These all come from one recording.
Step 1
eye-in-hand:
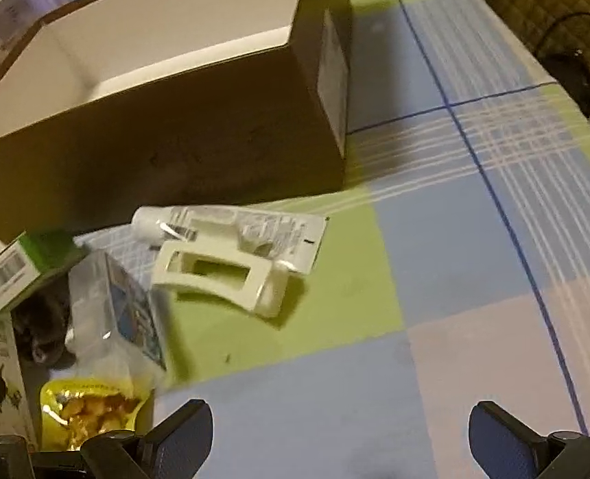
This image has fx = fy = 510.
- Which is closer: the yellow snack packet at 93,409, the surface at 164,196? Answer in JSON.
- {"answer": "yellow snack packet at 93,409"}
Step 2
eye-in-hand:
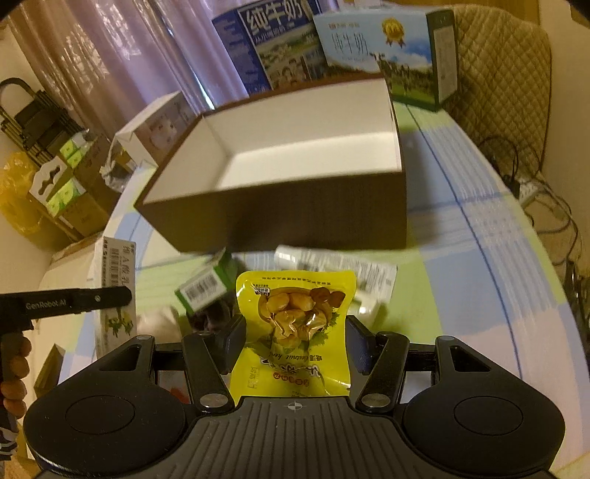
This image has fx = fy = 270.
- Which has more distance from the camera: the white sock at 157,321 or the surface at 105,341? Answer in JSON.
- {"answer": "white sock at 157,321"}
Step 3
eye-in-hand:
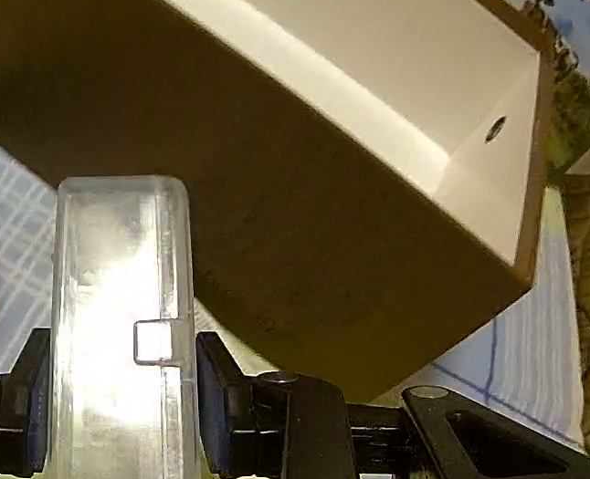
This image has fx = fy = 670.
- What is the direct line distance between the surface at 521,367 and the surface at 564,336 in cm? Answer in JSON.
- {"answer_cm": 6.3}
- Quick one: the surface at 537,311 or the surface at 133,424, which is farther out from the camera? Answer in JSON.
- {"answer": "surface at 537,311"}
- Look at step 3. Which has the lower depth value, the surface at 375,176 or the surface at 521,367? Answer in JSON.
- {"answer": "surface at 375,176"}
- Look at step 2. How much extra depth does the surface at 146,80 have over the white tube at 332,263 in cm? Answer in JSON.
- {"answer_cm": 90.6}
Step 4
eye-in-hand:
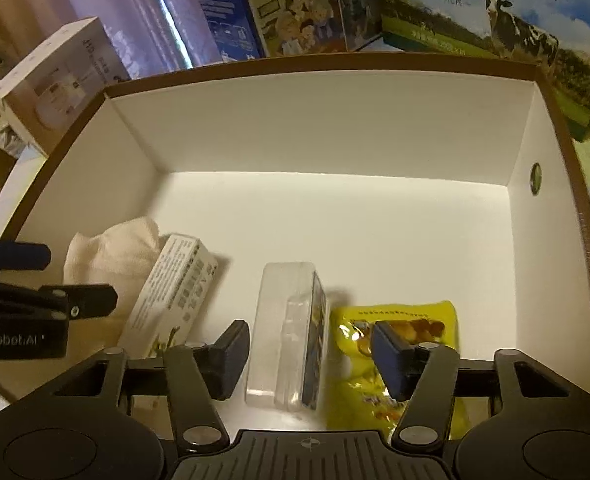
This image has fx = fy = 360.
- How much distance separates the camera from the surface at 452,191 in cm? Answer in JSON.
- {"answer_cm": 27.4}
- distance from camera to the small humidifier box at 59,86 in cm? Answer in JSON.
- {"answer_cm": 40.7}
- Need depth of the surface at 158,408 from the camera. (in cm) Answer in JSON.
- {"answer_cm": 21.1}
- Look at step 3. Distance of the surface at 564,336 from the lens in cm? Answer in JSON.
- {"answer_cm": 44.7}
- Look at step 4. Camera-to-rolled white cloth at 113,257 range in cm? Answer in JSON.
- {"answer_cm": 24.9}
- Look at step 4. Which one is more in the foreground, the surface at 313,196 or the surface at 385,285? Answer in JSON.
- {"answer": "surface at 385,285"}
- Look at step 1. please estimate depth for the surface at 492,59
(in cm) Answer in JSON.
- {"answer_cm": 38.9}
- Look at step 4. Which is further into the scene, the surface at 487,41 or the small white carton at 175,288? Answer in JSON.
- {"answer": "surface at 487,41"}
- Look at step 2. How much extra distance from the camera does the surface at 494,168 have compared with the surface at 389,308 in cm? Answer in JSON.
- {"answer_cm": 36.5}
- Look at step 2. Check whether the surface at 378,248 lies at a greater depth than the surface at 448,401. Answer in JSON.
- {"answer": true}
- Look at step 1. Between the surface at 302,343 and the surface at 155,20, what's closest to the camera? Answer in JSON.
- {"answer": "surface at 302,343"}
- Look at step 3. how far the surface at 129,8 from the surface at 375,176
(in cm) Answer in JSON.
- {"answer_cm": 10.3}
